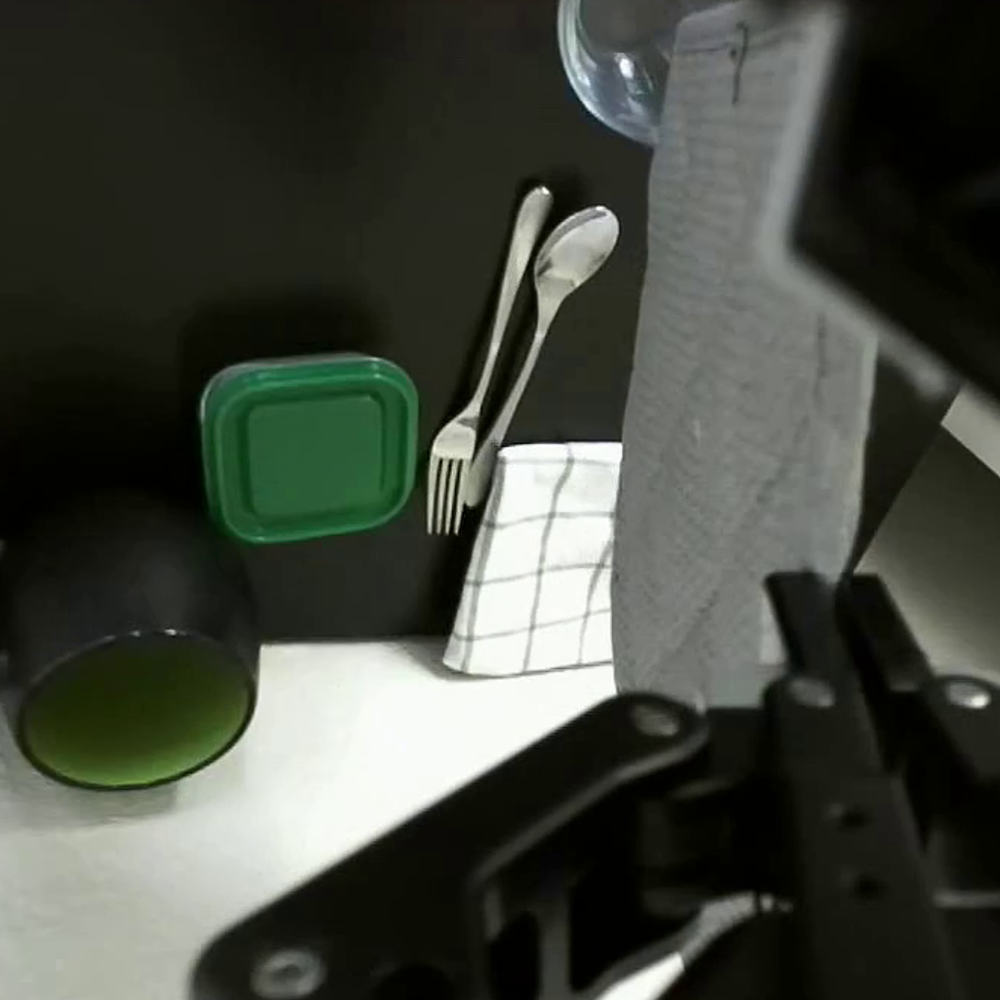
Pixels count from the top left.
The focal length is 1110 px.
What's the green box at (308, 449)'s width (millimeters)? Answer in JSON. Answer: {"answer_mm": 91}
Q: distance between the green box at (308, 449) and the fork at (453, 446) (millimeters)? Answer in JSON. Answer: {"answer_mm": 87}
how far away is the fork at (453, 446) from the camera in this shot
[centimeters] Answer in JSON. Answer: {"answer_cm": 54.7}
